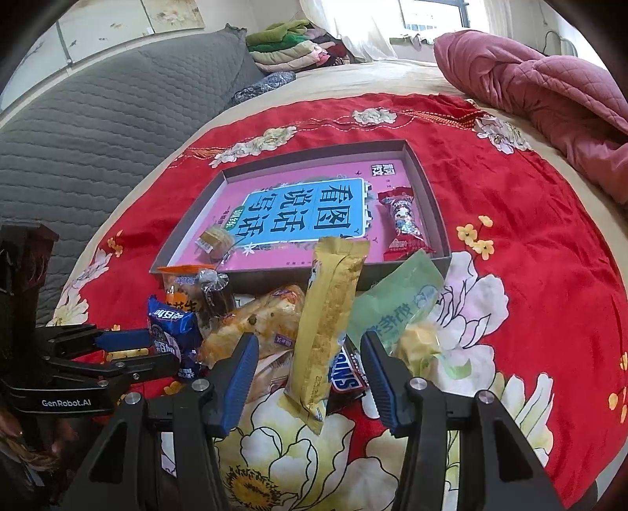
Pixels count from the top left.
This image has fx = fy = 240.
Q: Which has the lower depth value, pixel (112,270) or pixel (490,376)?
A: pixel (490,376)
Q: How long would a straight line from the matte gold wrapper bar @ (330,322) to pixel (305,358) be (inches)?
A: 0.9 inches
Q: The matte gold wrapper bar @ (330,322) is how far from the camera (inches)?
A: 5.1 inches
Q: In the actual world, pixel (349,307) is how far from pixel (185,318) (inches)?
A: 4.9 inches
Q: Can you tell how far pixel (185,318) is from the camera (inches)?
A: 6.5 inches
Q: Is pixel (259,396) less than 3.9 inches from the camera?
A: nope
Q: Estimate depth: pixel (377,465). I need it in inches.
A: 4.2 inches
